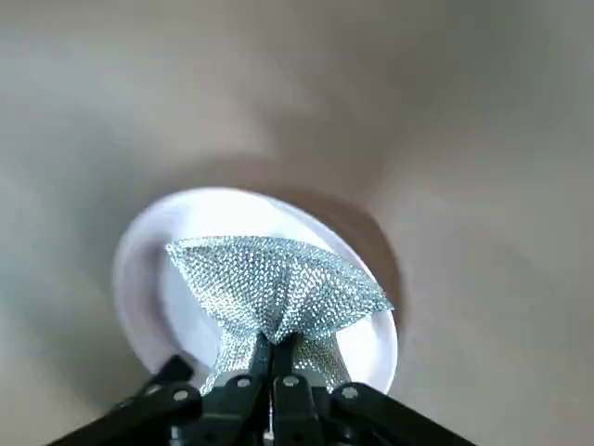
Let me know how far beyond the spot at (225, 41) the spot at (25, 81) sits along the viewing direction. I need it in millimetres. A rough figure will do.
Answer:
approximately 43 millimeters
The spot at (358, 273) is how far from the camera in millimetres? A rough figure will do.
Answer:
approximately 148 millimeters
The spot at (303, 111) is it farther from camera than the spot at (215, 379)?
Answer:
yes
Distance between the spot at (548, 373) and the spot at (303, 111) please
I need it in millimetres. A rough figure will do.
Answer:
approximately 189 millimeters
